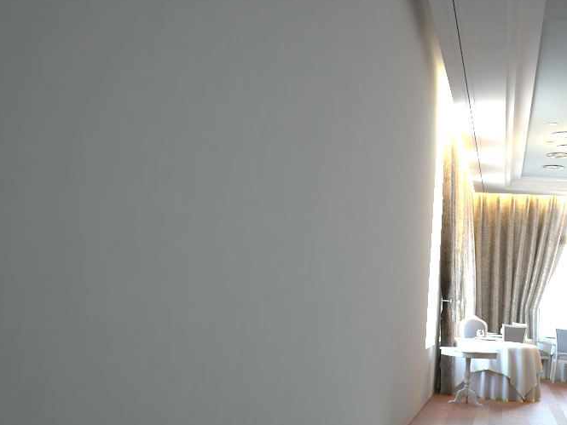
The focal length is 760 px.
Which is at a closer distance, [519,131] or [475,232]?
[519,131]

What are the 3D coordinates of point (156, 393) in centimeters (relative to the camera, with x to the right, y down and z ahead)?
(-37, 54, 224)

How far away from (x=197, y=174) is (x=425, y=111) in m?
6.74

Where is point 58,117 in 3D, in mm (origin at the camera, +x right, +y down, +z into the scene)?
(-500, -213, 1703)

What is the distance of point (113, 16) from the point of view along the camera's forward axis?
191 centimetres

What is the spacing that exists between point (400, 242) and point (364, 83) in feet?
8.06

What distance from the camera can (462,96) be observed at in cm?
969

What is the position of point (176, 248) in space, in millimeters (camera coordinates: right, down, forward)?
(-327, 110, 2336)

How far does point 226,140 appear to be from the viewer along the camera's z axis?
2.70 meters

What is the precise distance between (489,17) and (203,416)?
18.0 ft

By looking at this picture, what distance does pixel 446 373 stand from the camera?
11559mm

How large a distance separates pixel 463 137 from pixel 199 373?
10.1 metres

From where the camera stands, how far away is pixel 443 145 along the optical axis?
38.1 ft

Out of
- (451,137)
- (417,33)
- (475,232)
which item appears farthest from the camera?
(475,232)

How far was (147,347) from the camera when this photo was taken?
7.13ft

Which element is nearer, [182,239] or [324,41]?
[182,239]

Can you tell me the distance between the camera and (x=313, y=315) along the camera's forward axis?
4.04m

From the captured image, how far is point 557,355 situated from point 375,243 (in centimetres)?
1034

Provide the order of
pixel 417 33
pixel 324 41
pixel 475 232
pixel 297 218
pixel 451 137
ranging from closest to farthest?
pixel 297 218
pixel 324 41
pixel 417 33
pixel 451 137
pixel 475 232

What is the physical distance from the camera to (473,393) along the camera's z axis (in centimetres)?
1057

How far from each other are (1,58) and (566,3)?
7.18 m

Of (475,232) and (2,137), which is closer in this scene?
(2,137)

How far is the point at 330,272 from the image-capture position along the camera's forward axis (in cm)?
438
